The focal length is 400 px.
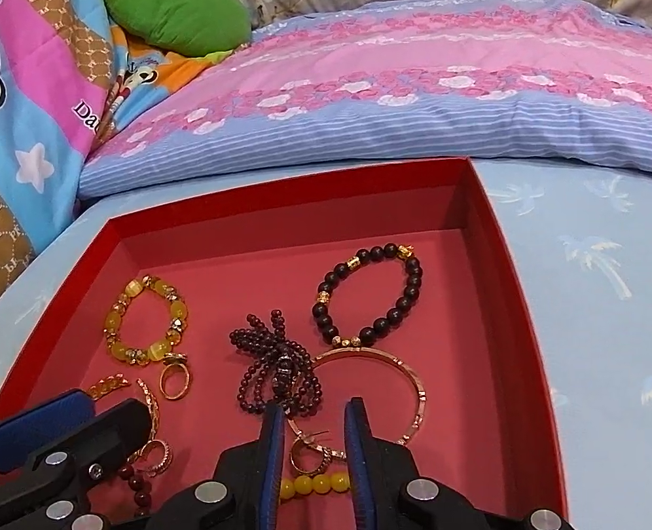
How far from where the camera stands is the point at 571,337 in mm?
164

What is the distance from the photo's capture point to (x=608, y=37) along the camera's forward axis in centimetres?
53.8

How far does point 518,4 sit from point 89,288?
3.294 ft

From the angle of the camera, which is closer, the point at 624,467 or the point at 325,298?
the point at 624,467

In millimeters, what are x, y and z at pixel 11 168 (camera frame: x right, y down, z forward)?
(-342, -120, 340)

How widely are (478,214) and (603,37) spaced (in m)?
0.686

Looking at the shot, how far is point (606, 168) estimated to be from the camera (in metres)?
0.263

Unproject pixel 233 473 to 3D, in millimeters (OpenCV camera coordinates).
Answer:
(-22, 48, 84)

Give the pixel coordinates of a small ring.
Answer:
[313, 454]

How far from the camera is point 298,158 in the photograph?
0.350 m

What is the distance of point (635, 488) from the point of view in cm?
10.4

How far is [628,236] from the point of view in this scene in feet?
0.664

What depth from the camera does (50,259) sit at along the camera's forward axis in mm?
361

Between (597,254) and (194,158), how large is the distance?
354mm

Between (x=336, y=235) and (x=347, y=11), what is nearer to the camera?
(x=336, y=235)

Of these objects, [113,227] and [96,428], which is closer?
[96,428]

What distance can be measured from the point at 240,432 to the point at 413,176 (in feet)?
0.525

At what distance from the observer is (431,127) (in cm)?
30.2
